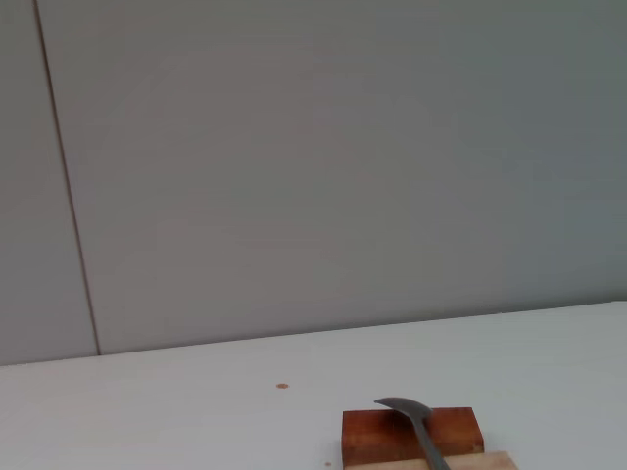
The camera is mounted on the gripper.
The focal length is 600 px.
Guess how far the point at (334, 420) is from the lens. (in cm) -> 31.3 cm
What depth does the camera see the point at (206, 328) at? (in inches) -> 17.3 in
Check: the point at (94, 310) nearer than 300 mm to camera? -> No
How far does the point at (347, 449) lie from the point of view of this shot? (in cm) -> 25.5 cm
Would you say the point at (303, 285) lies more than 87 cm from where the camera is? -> No
